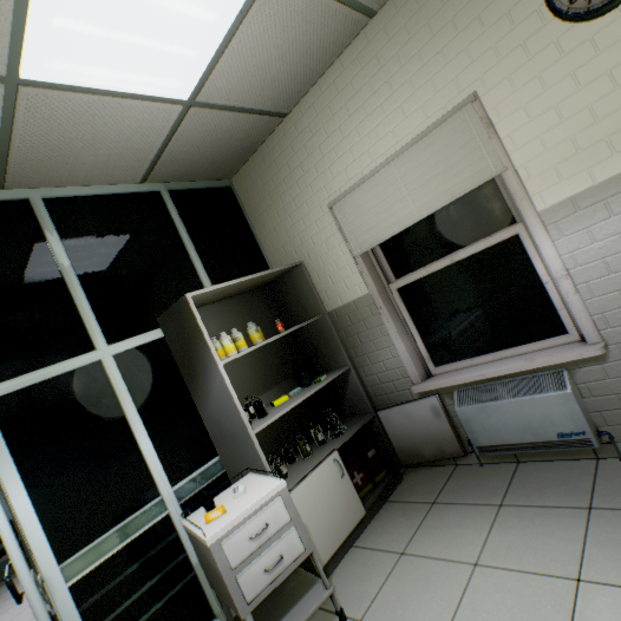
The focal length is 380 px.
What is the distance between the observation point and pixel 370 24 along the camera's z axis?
2602mm

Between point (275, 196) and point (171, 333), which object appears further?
point (275, 196)

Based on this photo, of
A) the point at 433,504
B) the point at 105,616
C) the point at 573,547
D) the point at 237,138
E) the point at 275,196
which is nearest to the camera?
the point at 573,547

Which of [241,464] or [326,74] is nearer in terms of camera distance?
[241,464]

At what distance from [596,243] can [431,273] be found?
107 cm

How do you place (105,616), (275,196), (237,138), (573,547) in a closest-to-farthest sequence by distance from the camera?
(573,547)
(105,616)
(237,138)
(275,196)

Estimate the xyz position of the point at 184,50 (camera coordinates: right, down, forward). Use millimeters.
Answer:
(-714, -1474, 2106)

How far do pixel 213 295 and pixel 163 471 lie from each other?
4.23 ft

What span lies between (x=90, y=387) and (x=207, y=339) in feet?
2.78

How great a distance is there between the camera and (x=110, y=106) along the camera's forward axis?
2.25 metres

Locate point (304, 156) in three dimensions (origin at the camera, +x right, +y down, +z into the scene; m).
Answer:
(-0.06, -1.35, 3.28)

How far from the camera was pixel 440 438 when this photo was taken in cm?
310

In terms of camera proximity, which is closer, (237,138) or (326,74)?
(326,74)

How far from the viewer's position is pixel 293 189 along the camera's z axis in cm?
346

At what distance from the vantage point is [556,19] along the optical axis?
199 centimetres

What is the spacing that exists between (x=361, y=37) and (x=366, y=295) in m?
1.93

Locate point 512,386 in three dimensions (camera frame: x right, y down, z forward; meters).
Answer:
(1.40, 0.53, 2.64)

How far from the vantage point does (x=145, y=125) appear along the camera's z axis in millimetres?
2552

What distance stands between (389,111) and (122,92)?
176cm

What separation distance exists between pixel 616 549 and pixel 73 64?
357cm

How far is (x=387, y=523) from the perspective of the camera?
2838mm

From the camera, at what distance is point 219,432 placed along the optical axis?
2.78m

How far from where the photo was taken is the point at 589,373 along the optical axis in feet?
7.80
